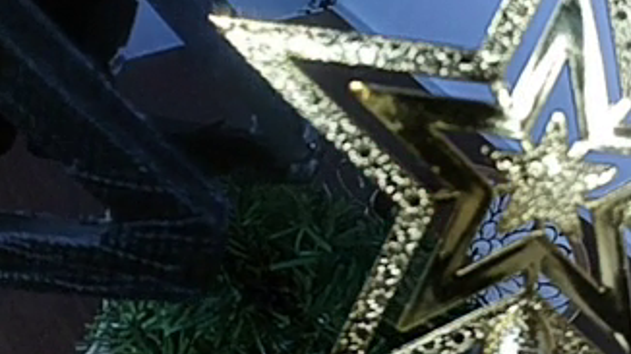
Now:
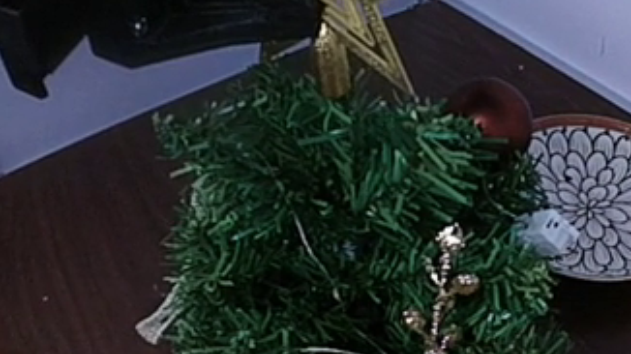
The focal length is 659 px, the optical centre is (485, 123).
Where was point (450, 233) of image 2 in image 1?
out of view
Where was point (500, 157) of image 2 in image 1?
hidden
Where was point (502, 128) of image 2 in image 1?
hidden
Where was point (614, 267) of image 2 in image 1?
hidden
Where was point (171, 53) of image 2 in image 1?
moved
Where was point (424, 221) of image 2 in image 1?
hidden
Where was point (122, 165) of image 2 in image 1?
out of view
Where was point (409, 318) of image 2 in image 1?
out of view
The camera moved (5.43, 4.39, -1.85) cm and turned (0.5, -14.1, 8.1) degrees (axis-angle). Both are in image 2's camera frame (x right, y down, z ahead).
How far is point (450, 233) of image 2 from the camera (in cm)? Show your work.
Same point in image 1: out of view, so can't triangulate
Depth ~ 24.2 cm
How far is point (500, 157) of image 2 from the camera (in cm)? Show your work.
Same point in image 1: hidden, so can't triangulate
Depth ~ 30.0 cm
